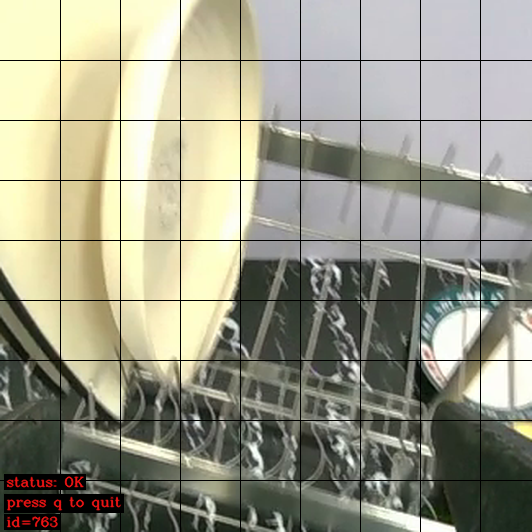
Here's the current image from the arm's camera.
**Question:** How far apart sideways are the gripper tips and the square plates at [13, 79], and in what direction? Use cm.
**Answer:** left 8.9 cm

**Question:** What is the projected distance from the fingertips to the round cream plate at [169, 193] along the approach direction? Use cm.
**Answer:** 18.5 cm

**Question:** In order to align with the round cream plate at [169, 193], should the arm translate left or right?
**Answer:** left

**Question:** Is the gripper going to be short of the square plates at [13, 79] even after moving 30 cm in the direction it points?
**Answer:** no

